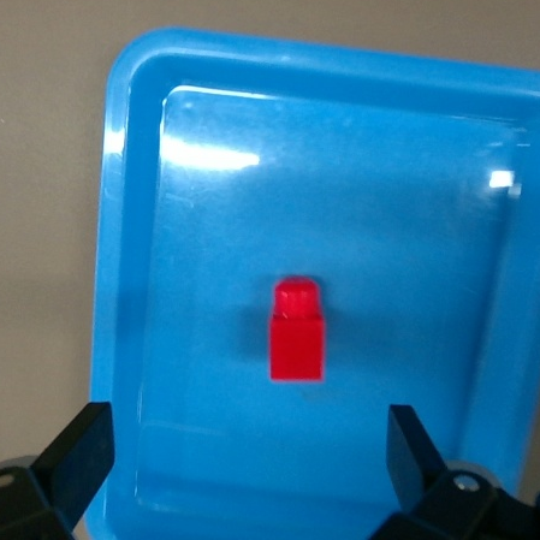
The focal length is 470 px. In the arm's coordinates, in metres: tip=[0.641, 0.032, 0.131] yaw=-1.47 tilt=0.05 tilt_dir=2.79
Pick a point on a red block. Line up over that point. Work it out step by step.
Red block: pixel (297, 334)
Spot straight below the gripper: (265, 340)
Error right in the image ~ 0.019 m
Error up in the image ~ 0.004 m
Image right, in the arm's axes = (cos(yaw), sin(yaw)) = (cos(-1.47), sin(-1.47)) = (0.101, -0.995)
Image up, in the arm's axes = (-sin(yaw), cos(yaw)) = (0.995, 0.101)
Move = error right * image right + error up * image up = 0.019 * (0.101, -0.995) + 0.004 * (0.995, 0.101) = (0.006, -0.019) m
Goal = tip + move = (0.641, 0.032) + (0.006, -0.019) = (0.647, 0.013) m
Length of the move = sqrt(0.006**2 + (-0.019)**2) = 0.01992 m
Already lined up (within 0.02 m)? 0.01992 < 0.02, so yes
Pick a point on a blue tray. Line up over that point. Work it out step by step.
Blue tray: pixel (415, 184)
Spot straight below the gripper: (265, 340)
Error right in the image ~ 0.091 m
Error up in the image ~ 0.088 m
Image right, in the arm's axes = (cos(yaw), sin(yaw)) = (cos(-1.47), sin(-1.47)) = (0.101, -0.995)
Image up, in the arm's axes = (-sin(yaw), cos(yaw)) = (0.995, 0.101)
Move = error right * image right + error up * image up = 0.091 * (0.101, -0.995) + 0.088 * (0.995, 0.101) = (0.097, -0.082) m
Goal = tip + move = (0.641, 0.032) + (0.097, -0.082) = (0.738, -0.050) m
Length of the move = sqrt(0.097**2 + (-0.082)**2) = 0.127 m
Already lined up (within 0.02 m)? 0.127 >= 0.02, so no
